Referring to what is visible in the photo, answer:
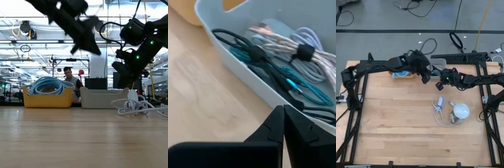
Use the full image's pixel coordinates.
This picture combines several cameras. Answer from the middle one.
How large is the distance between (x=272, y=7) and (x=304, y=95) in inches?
5.66

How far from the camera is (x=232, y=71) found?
215 millimetres

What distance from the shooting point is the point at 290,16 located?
23.3cm

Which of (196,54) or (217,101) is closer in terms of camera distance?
(217,101)

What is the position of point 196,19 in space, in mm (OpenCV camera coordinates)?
(-84, -99, 241)

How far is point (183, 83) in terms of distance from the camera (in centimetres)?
21.0

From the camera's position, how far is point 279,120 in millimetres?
77

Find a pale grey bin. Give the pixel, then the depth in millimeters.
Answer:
(248, 77), 173 millimeters

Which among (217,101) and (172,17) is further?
(172,17)

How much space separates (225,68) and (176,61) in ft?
0.232

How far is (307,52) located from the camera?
17.9cm

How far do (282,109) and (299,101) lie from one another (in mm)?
82

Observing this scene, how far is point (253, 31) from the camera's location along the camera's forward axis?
21.4cm

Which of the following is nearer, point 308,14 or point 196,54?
point 308,14

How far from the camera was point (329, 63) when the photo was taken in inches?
7.28

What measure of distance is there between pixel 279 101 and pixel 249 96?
0.058m

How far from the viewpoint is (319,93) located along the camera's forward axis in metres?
0.180

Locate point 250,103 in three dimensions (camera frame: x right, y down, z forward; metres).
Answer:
(-0.001, 0.024, 0.194)
